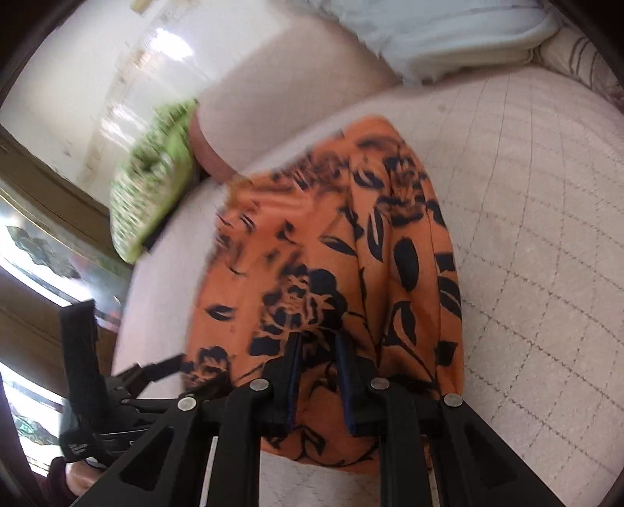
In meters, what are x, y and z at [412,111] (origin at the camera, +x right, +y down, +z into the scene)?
(0.123, -0.206, 0.235)

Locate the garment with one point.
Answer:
(332,254)

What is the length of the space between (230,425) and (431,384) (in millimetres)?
83

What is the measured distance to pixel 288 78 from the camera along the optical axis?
0.34 metres

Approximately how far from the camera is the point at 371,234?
0.13 meters

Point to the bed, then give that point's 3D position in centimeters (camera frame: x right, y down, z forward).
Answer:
(520, 260), at (12.3, -0.8, 10.5)

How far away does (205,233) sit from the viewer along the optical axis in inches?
15.54

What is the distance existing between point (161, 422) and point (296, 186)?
0.644ft

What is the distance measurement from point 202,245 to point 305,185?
10.39 inches

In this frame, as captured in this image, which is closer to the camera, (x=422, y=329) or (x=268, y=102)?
(x=422, y=329)

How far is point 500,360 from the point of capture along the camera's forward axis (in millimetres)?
91

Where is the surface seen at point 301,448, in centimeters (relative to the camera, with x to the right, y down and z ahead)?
(-0.7, 8.8, 9.7)

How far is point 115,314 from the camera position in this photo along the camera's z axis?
0.82 meters

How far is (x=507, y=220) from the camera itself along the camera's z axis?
119mm

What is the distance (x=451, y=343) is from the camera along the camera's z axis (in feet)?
0.32

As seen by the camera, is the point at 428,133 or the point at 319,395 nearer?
the point at 319,395

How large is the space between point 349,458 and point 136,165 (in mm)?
598

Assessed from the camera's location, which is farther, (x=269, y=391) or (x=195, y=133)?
(x=195, y=133)
